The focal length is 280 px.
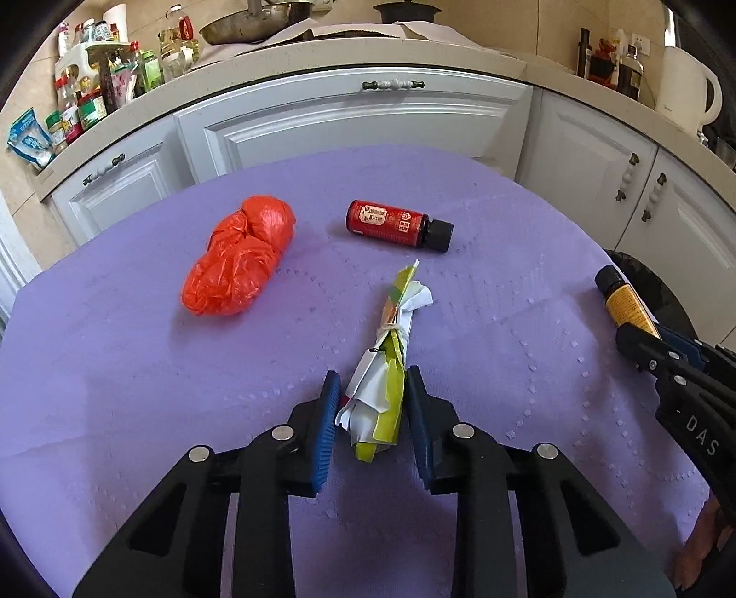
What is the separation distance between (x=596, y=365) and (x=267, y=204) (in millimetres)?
221

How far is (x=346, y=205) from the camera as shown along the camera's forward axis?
22.3cm

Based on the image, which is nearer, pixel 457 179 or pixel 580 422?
pixel 580 422

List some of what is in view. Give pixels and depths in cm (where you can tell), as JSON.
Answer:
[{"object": "cluttered counter", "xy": [115, 69]}, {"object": "crumpled green-and-white wrapper", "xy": [384, 368], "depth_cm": 11.0}, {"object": "purple tablecloth", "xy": [138, 391], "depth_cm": 11.8}, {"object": "crumpled orange plastic bag", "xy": [239, 262], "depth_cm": 13.0}, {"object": "red bottle", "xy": [398, 226], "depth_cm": 17.6}]

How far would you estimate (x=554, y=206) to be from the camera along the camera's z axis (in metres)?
0.601

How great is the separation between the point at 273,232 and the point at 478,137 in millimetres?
609

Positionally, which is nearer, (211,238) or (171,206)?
(211,238)

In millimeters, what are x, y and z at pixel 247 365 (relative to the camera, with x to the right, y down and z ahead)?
(-63, 29, 132)

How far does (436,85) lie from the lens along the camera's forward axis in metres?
0.421

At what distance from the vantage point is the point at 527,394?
116mm

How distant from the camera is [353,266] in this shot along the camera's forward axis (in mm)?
176

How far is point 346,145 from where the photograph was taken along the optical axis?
47.6 centimetres

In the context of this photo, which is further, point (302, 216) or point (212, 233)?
point (302, 216)

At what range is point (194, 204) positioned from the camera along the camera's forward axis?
24.9cm

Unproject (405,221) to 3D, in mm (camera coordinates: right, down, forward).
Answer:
(22, -57, 175)

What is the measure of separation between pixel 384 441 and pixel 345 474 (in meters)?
0.024

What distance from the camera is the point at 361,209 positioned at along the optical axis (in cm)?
18.2

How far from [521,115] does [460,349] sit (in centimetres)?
71.4
